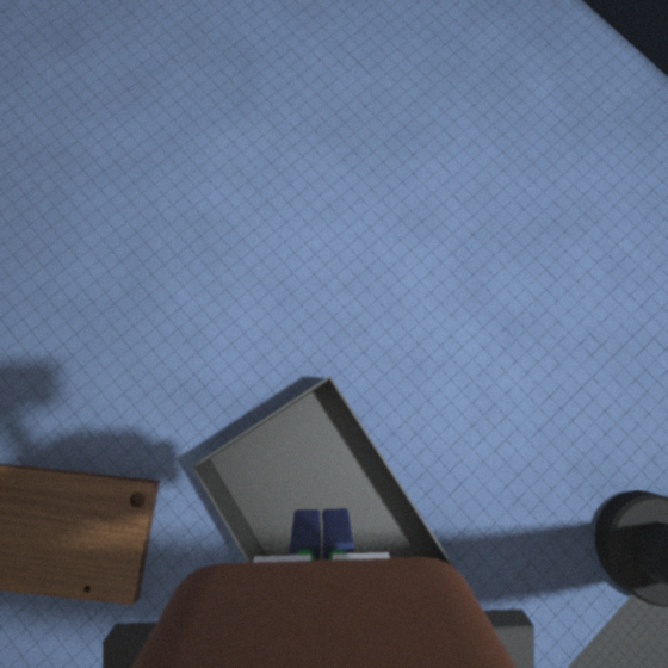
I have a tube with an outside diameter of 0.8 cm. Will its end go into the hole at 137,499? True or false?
True.
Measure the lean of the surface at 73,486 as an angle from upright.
90°.
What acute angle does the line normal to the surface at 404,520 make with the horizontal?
90°.
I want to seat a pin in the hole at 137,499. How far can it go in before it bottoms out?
0.8 cm.
